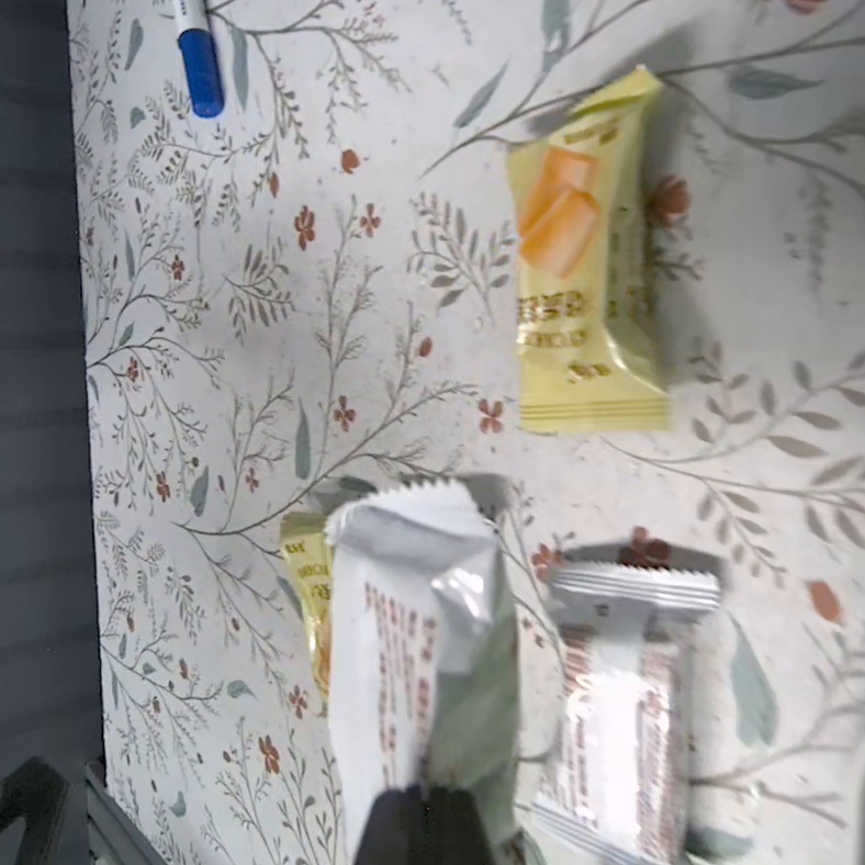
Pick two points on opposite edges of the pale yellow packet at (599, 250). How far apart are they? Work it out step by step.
Physical span ≈ 3.5 cm
Edge pixels: (518, 253), (645, 249)
Apparent span = √((645 - 518)² + (253 - 249)²) = 127 px
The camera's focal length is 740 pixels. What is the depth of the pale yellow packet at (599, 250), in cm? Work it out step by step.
Distance = focal length × physical span / apparent span = 740 × 3.5 / 127 = 20.4 cm
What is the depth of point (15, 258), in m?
0.539
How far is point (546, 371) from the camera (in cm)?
21.4
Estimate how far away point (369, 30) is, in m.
0.287
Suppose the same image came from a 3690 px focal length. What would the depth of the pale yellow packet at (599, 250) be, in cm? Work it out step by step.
Distance = focal length × physical span / apparent span = 3690 × 3.5 / 127 = 101.7 cm
